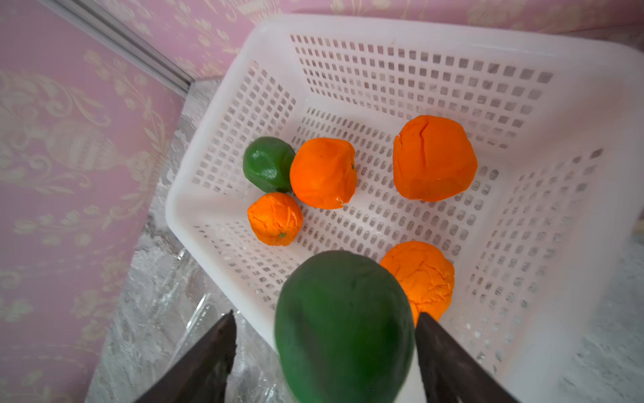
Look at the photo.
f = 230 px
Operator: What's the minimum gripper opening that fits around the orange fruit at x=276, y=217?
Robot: Roughly 6.0 cm.
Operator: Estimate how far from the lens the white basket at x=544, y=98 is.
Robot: Roughly 15.0 cm.
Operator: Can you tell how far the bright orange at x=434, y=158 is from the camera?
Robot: Roughly 19.5 cm.
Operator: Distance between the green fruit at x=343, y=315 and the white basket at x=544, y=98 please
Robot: Roughly 18.4 cm.
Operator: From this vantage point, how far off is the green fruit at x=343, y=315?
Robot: Roughly 9.0 cm.
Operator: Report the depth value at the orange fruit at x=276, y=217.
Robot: Roughly 25.9 cm.
